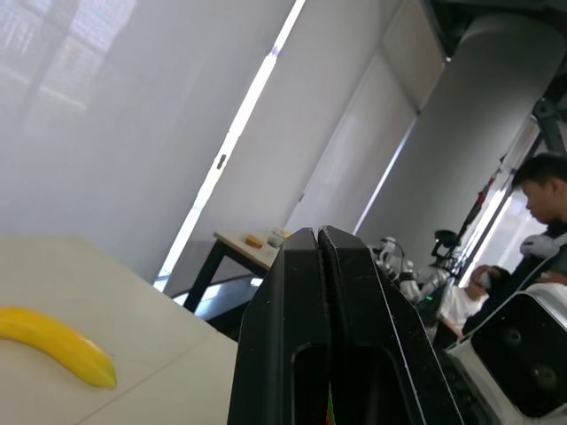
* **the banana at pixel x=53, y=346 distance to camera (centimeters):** 40.4
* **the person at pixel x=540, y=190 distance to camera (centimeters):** 103.9
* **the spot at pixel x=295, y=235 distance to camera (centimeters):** 8.5
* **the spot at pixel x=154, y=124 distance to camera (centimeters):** 100.1
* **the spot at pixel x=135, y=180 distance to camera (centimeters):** 102.8
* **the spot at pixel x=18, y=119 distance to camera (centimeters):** 68.0
